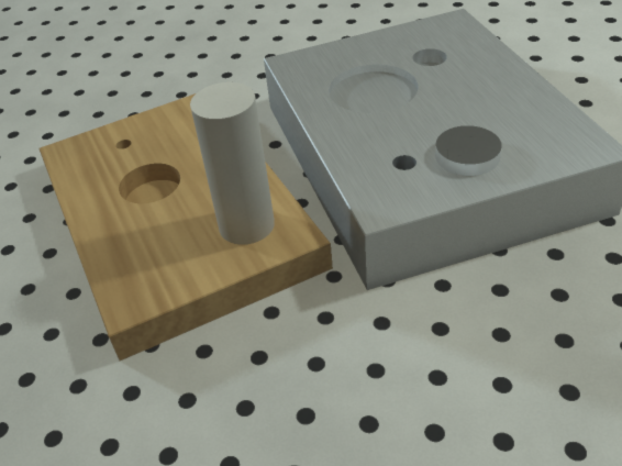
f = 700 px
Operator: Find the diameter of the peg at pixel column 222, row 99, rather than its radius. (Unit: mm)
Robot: 25 mm
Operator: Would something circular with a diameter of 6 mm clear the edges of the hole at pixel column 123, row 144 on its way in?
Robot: Yes
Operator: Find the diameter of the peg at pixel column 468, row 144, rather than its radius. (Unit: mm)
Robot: 27 mm
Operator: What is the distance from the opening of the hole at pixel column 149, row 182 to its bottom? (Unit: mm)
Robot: 11 mm
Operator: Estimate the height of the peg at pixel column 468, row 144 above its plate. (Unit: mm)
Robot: 6 mm
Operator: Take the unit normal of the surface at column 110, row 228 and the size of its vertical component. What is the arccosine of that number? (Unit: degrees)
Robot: 0°
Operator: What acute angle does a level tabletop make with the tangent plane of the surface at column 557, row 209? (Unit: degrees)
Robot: 90°
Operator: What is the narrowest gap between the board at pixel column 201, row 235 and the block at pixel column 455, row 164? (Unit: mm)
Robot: 9 mm
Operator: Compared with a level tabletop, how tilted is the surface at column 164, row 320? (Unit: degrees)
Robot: 89°
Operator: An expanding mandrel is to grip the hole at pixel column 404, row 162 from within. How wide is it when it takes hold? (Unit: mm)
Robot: 10 mm
